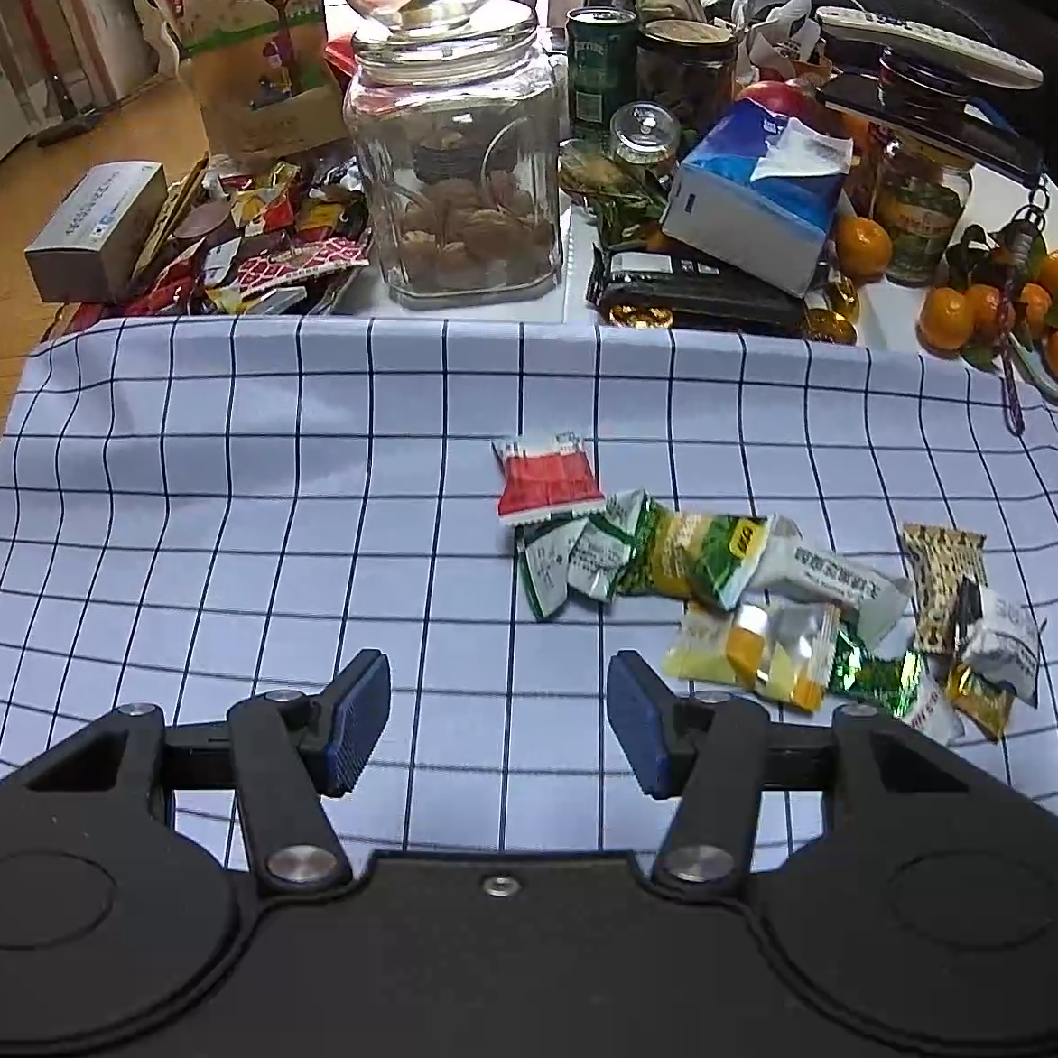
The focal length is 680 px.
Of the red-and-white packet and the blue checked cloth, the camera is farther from the blue checked cloth.
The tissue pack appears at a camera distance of 34.5cm.
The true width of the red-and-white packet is 4.3cm.
